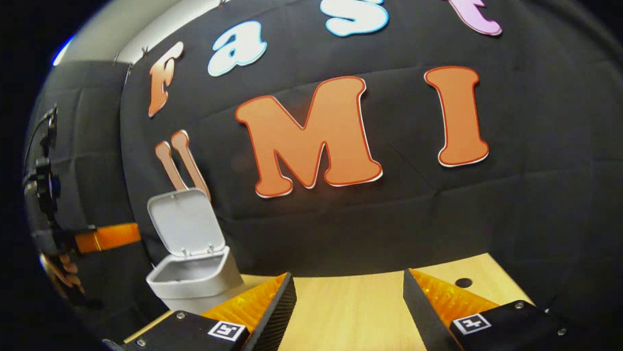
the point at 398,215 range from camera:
53 cm
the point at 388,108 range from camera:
48 cm
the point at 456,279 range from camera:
43 cm
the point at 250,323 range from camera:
8 cm
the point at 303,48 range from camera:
49 cm
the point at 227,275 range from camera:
38 cm
